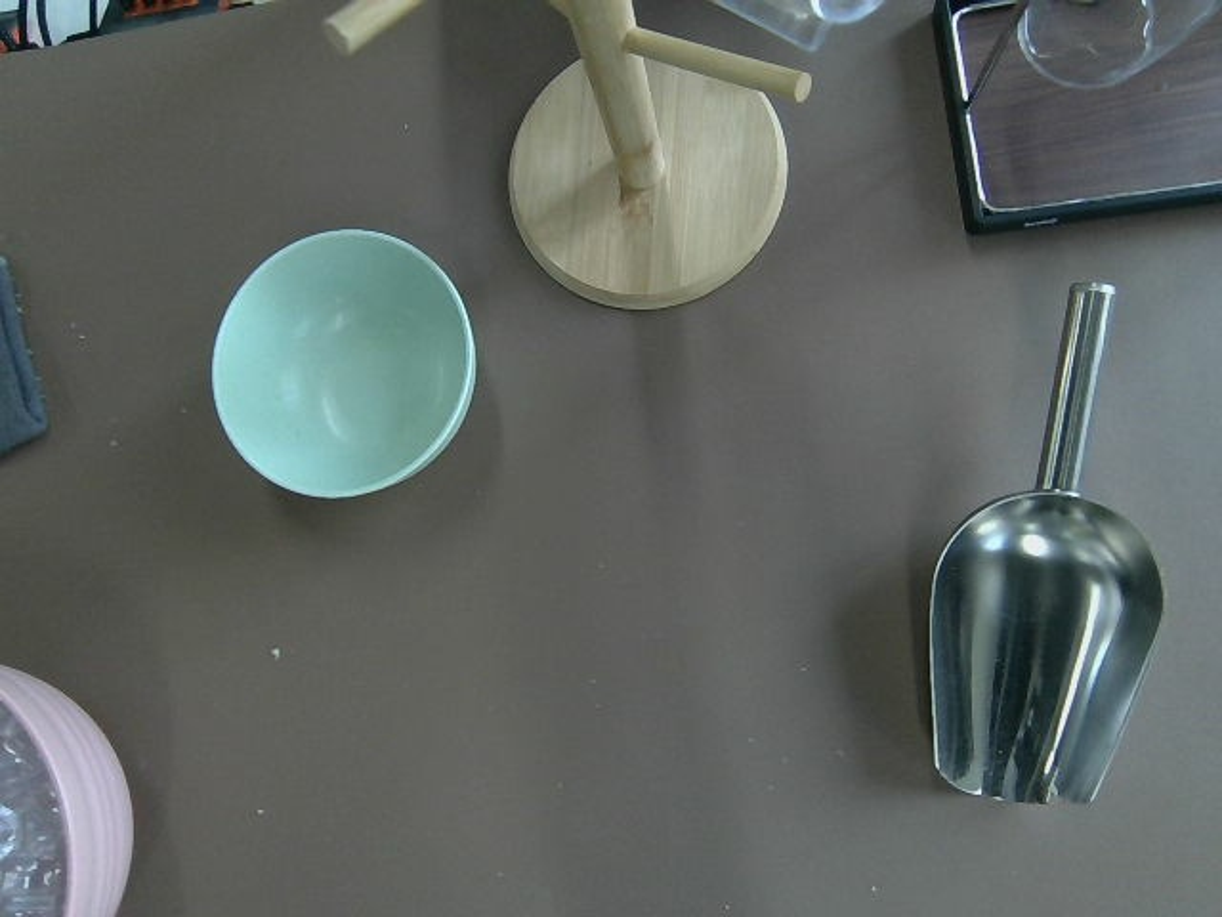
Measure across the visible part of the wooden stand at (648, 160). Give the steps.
Real size: about 14.8 cm
Edge pixels: (520, 128), (784, 194)
Apparent size = sqrt((784 - 520)^2 + (194 - 128)^2) = 272 px
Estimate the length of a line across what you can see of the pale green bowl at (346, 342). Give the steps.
Real size: about 13.3 cm
Edge pixels: (217, 405), (469, 321)
Apparent size = sqrt((469 - 217)^2 + (405 - 321)^2) = 266 px
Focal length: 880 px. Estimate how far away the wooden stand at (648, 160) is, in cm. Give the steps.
Distance = focal length * real size / apparent size = 880 * 14.8 / 272 = 47.9 cm
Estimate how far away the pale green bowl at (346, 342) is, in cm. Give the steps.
Distance = focal length * real size / apparent size = 880 * 13.3 / 266 = 44.0 cm
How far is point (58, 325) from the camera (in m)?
0.522
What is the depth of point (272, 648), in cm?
47.7
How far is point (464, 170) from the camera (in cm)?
49.8
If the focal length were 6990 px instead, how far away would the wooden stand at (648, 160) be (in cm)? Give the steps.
Distance = focal length * real size / apparent size = 6990 * 14.8 / 272 = 380.3 cm
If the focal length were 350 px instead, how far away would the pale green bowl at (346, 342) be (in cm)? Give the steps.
Distance = focal length * real size / apparent size = 350 * 13.3 / 266 = 17.5 cm
